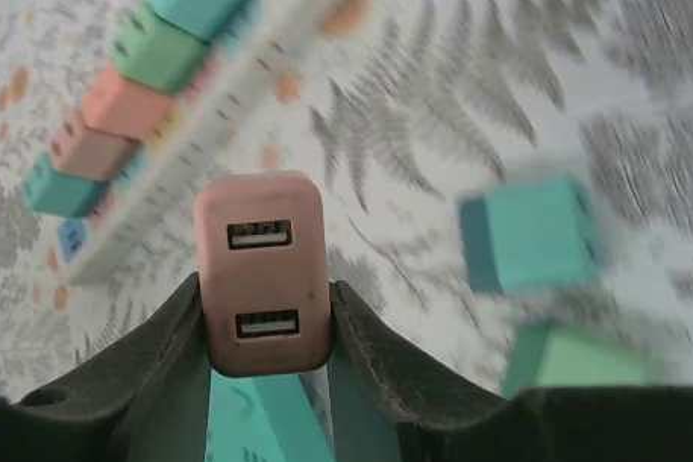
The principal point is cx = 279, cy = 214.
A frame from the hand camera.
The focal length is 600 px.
Query: Using the camera's axis convention (x right, y down, z forward), give the vector in centimeters that goes from the gripper's fingertips to the pink plug.
Result: (-0.2, -1.2, -3.5)
